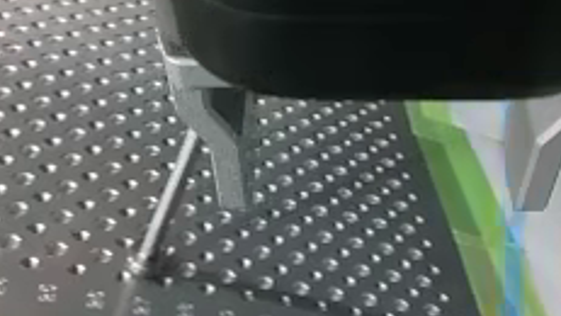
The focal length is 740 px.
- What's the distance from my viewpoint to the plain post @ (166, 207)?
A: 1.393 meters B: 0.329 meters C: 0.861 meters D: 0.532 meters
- B
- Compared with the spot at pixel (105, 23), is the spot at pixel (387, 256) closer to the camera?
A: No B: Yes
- B
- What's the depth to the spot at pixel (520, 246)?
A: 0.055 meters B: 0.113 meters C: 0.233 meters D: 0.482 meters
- D
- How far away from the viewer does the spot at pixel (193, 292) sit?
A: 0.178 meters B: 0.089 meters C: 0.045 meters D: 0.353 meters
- D
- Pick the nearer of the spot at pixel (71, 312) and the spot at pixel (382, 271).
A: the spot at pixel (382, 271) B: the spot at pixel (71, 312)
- B
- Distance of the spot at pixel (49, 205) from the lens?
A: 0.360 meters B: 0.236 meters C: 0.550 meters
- A
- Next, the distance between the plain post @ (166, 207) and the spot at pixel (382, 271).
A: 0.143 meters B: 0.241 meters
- A
